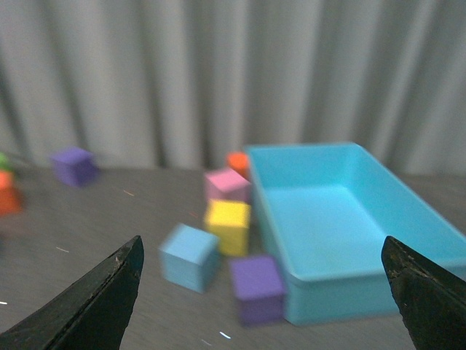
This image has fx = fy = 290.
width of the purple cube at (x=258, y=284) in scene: 5.9 centimeters.
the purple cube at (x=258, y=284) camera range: 34.8 centimeters.
